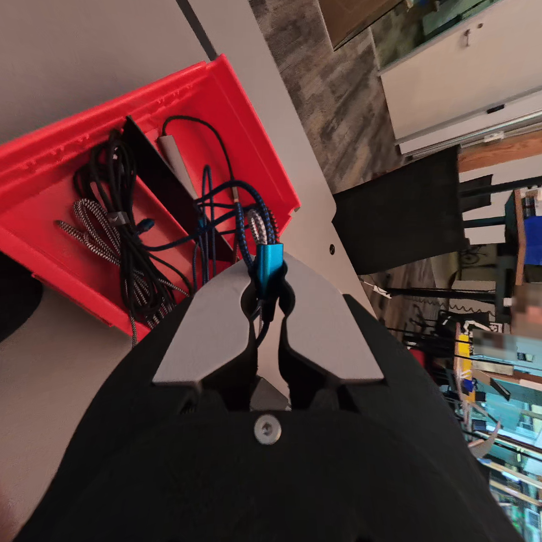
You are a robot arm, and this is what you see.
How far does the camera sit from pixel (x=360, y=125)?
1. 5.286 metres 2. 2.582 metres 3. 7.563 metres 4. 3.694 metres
2. 2.582 metres
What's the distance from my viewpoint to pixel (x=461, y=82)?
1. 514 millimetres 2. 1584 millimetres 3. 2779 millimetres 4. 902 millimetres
3. 2779 millimetres
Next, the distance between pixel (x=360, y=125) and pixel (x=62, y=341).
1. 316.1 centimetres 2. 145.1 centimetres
1. 316.1 centimetres
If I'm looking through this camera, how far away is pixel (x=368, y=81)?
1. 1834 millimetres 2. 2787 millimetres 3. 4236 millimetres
2. 2787 millimetres
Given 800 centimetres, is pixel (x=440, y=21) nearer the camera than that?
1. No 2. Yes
2. Yes
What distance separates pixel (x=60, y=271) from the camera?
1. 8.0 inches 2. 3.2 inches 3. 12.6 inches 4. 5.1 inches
1. 8.0 inches
